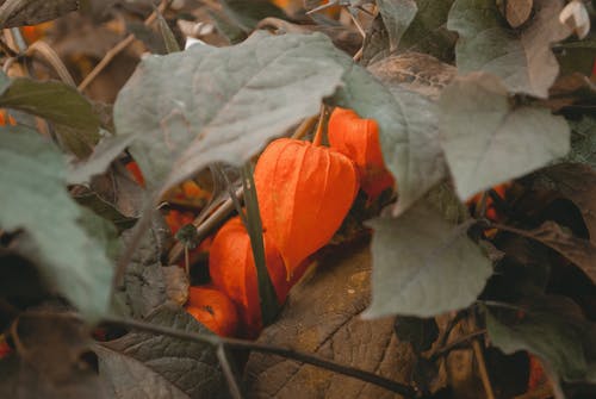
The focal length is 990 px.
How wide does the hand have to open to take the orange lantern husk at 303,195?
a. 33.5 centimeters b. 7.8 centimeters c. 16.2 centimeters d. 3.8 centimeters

d

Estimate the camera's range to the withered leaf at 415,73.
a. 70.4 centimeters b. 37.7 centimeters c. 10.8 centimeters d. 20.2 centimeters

b

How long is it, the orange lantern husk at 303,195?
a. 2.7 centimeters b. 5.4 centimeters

b

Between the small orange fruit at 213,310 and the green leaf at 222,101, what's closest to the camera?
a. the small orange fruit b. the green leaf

b

